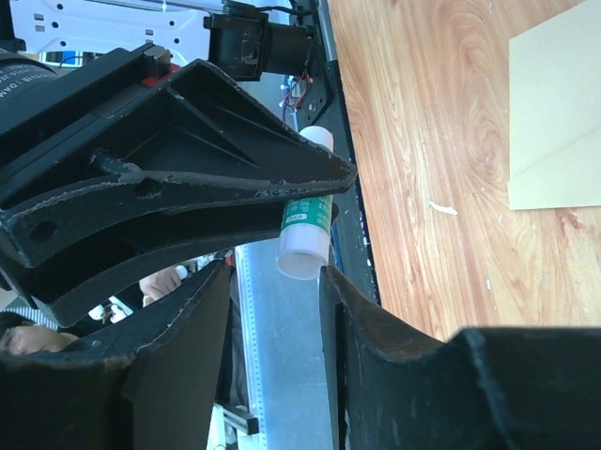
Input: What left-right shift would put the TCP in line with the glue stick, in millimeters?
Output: right: 12
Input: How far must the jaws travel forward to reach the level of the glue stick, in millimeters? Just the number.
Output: 8
